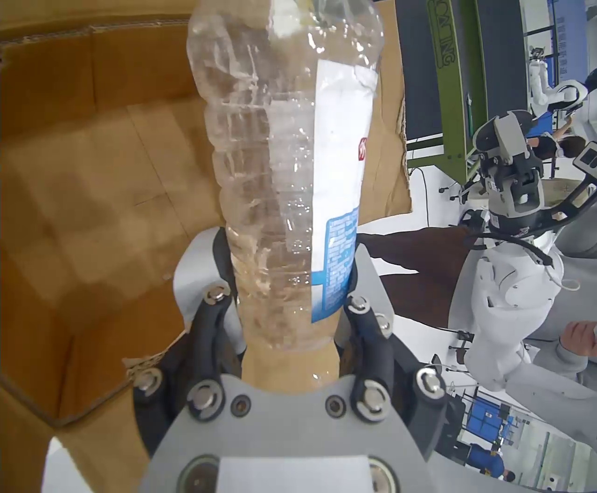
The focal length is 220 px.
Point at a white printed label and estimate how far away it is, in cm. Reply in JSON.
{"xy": [345, 91], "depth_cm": 7.2}
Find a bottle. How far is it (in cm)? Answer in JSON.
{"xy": [285, 76], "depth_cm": 6.8}
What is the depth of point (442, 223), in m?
2.88
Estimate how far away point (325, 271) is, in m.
0.10
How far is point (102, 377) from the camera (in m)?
0.18
